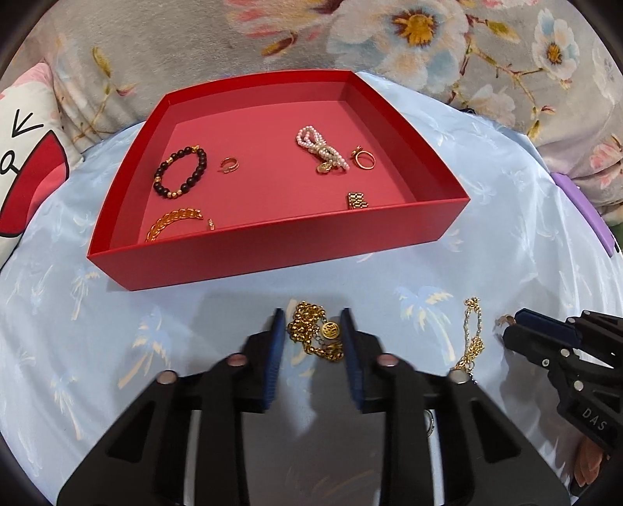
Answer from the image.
Taking the surface at 169,339 as the reference, the surface at 386,89 is farther away by 15.0 centimeters.
Relative to the camera, the surface at 287,54 sits at a depth of 25.2 centimeters.
Relative to the camera, the surface at 461,279 sits at a depth of 14.6 centimeters.
Measured from the camera, the surface at 360,83 is 22.8 centimeters away.
The vector from the surface at 287,54 to the surface at 314,138 has a length of 17.8 centimeters.
Along the camera's viewing axis, the surface at 183,124 is 24.4 centimeters out.
